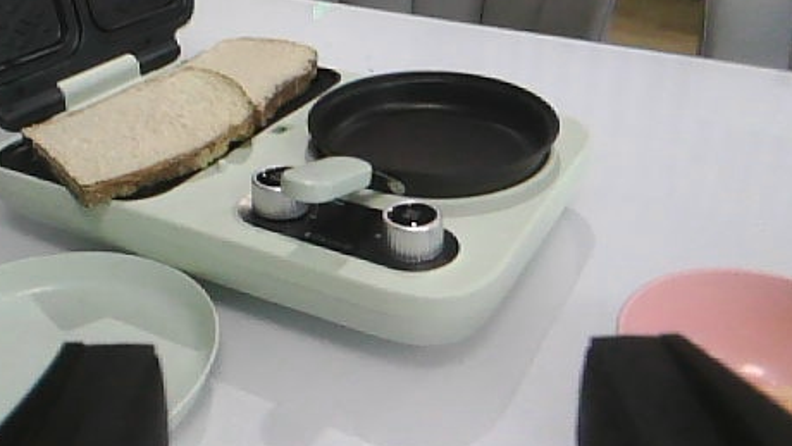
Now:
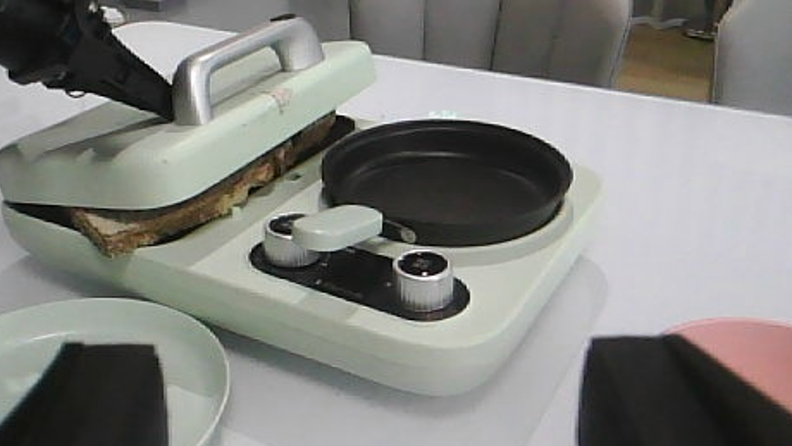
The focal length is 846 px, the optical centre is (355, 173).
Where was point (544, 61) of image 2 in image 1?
[534, 14]
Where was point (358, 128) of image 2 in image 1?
[345, 80]
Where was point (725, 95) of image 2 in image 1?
[715, 49]
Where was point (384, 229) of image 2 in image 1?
[373, 181]
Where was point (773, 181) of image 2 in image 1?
[762, 133]
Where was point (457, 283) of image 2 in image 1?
[446, 234]
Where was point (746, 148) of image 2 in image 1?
[735, 101]
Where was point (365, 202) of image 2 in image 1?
[353, 153]
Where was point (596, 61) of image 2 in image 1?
[586, 15]
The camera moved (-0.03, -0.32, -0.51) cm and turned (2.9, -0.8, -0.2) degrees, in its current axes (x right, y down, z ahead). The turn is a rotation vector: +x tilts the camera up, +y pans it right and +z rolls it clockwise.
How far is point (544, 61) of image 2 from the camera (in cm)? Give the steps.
In image 1: (534, 14)
Lens distortion: small
With the camera's turn undone = (534, 14) rotated by (-2.9, 0.8, 0.2) degrees = (545, 58)
Parallax in y = 58 - 61 = -3 px, too small to triangulate
Depth: about 138.4 cm
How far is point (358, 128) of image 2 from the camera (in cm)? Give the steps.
In image 1: (345, 80)
Lens distortion: small
With the camera's turn undone = (345, 80) rotated by (-2.9, 0.8, 0.2) degrees = (357, 123)
Parallax in y = 123 - 128 = -5 px, too small to triangulate
Depth: about 67.5 cm
